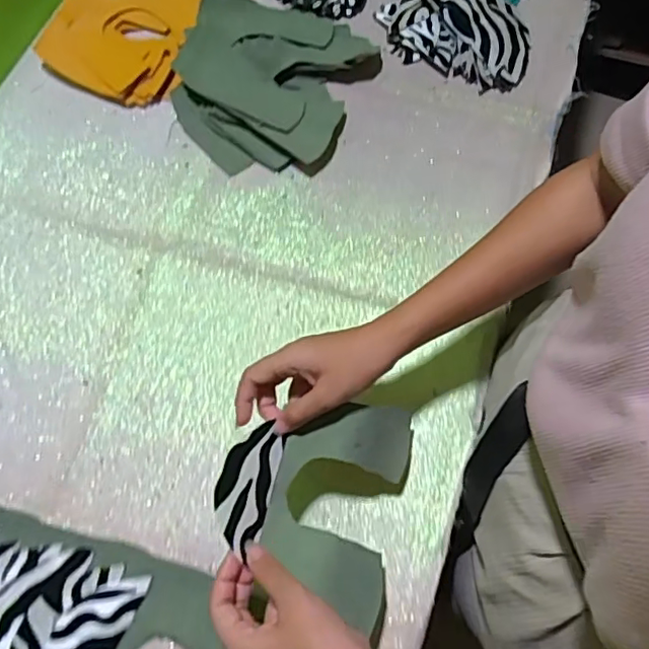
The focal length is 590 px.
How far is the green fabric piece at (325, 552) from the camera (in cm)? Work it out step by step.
Endpoints: (395, 408), (358, 633)
Real size ≈ 17.1 cm
Size in the image = √((395 - 358)² + (633 - 408)²) = 228 px
Distance from the camera = focal length × real size / size in the image = 590 × 17.1 / 228 = 44.2 cm
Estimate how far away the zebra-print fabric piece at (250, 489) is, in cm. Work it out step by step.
Endpoints: (268, 422), (232, 552)
Real size ≈ 9.7 cm
Size in the image = √((268 - 232)² + (552 - 422)²) = 135 px
Distance from the camera = focal length × real size / size in the image = 590 × 9.7 / 135 = 42.4 cm
